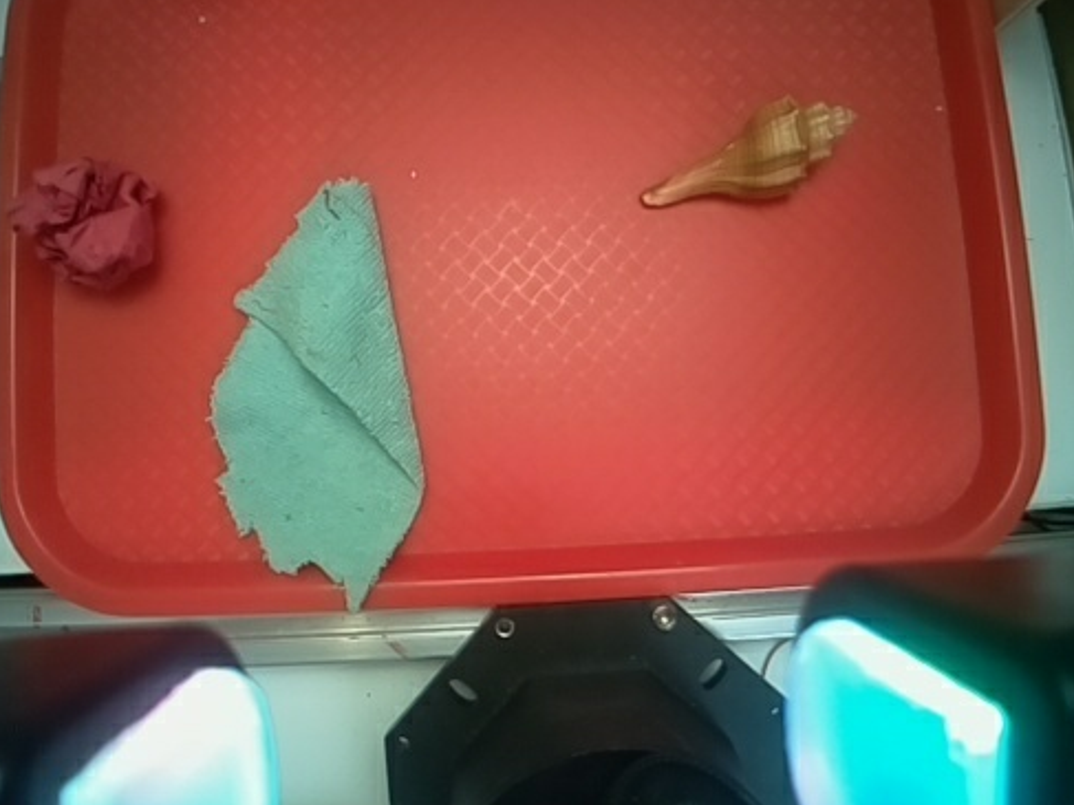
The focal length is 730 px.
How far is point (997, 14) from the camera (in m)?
0.29
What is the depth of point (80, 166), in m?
0.26
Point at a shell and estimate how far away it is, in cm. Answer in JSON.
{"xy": [755, 155], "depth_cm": 27.7}
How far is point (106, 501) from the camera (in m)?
0.29
